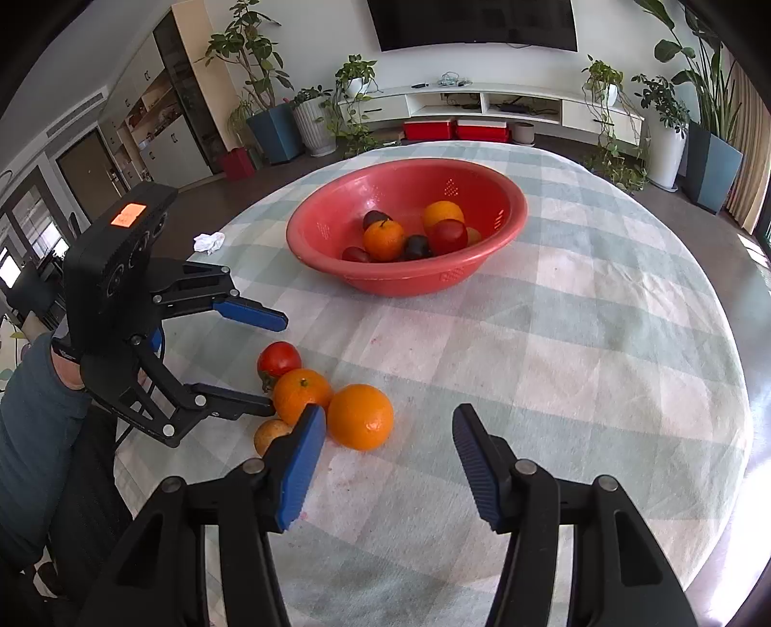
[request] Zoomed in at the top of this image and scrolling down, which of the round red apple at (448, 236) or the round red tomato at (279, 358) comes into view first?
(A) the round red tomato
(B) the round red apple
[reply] B
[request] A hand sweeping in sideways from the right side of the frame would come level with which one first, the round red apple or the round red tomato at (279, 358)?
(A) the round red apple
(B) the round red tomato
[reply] A
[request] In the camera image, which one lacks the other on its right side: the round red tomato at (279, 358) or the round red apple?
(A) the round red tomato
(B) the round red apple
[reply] B
